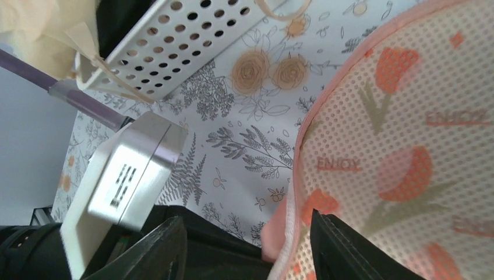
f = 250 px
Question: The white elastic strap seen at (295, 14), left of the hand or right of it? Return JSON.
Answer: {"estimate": "right"}

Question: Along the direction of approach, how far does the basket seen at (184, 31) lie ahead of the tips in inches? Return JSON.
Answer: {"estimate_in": 5.9}

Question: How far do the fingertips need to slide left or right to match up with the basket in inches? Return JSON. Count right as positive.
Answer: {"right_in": -2.3}

